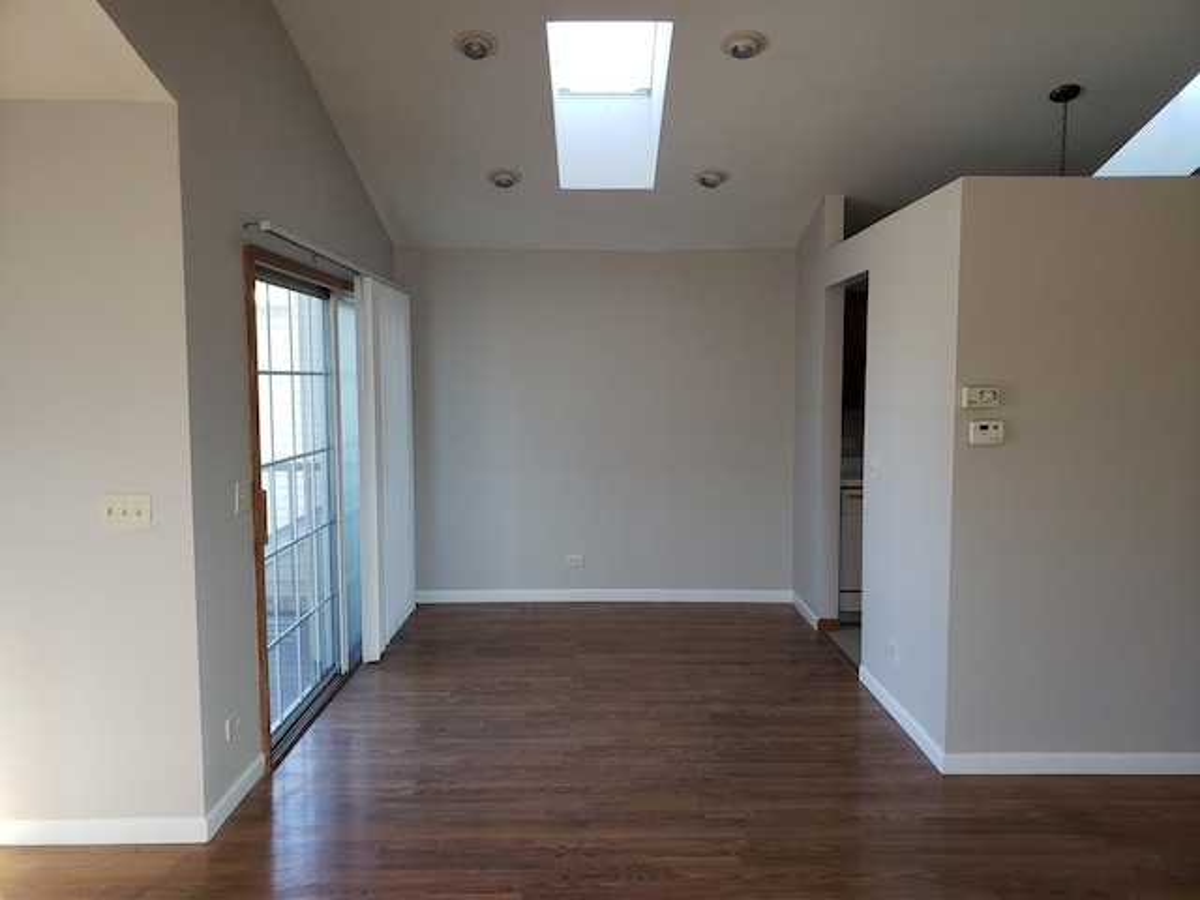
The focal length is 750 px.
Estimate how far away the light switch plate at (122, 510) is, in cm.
250.2
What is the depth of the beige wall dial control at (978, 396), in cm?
296.5
